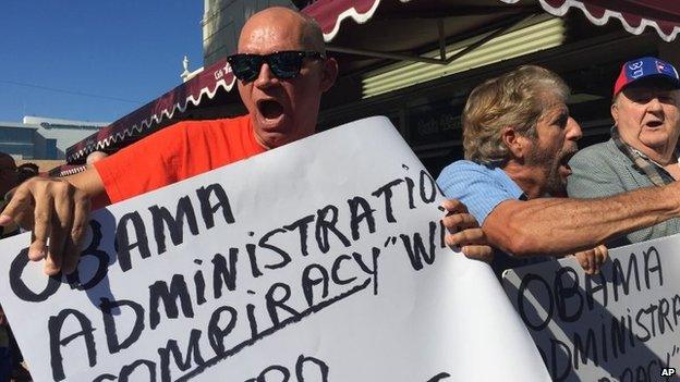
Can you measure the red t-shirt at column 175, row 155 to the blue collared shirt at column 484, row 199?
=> 0.53 metres
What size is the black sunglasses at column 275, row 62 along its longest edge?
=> 0.16 metres
